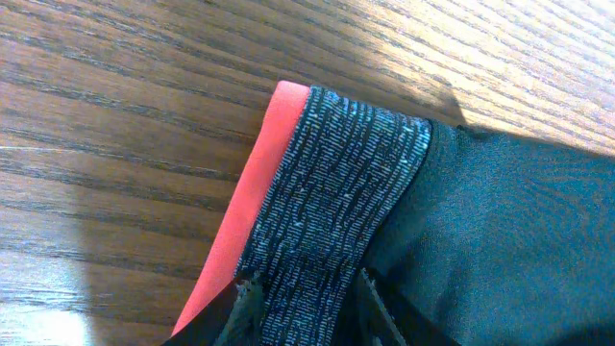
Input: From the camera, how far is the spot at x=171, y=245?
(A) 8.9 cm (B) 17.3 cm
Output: (A) 8.9 cm
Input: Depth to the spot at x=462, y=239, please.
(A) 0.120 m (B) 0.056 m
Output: (A) 0.120 m
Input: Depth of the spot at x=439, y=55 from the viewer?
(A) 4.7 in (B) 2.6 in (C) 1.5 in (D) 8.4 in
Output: (A) 4.7 in
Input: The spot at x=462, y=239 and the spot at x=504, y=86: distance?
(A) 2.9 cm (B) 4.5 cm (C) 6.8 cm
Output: (C) 6.8 cm
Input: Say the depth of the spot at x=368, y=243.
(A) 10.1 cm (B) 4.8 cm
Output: (A) 10.1 cm
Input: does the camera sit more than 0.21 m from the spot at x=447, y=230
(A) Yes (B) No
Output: (B) No
